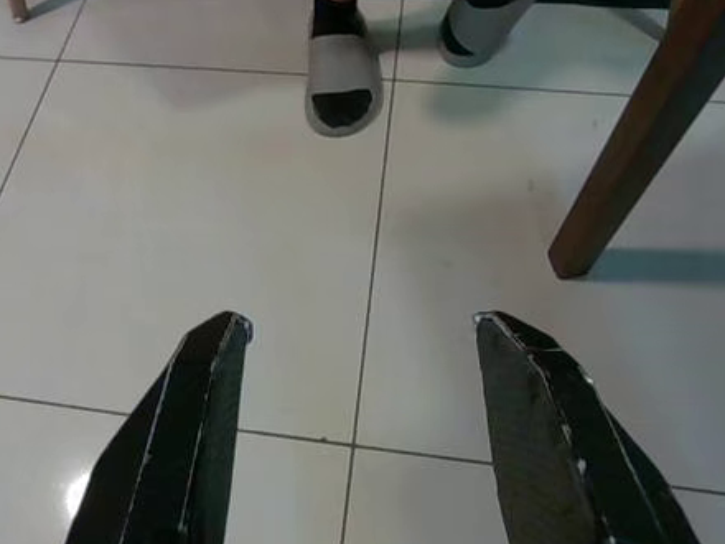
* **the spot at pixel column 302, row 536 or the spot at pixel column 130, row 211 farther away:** The spot at pixel column 130, row 211.
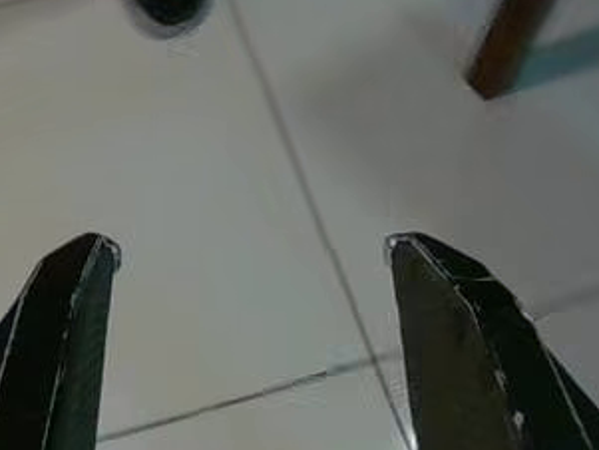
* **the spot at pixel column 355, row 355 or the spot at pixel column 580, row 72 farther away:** The spot at pixel column 580, row 72.
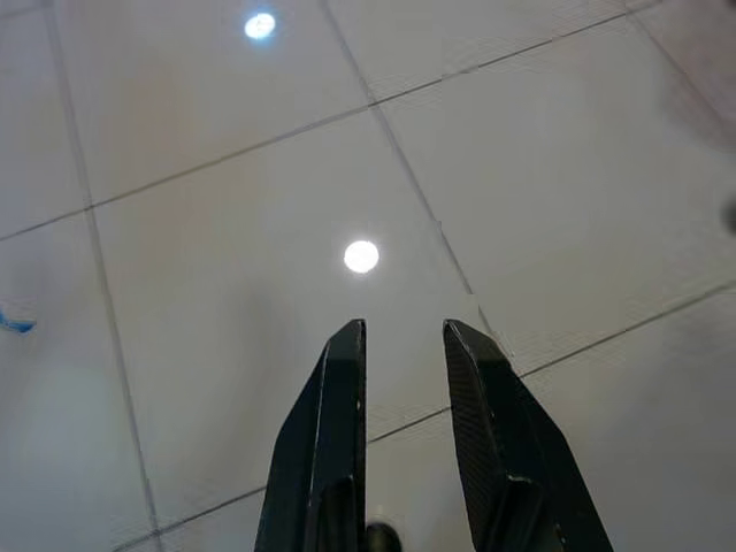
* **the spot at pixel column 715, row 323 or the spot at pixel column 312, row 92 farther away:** The spot at pixel column 312, row 92.
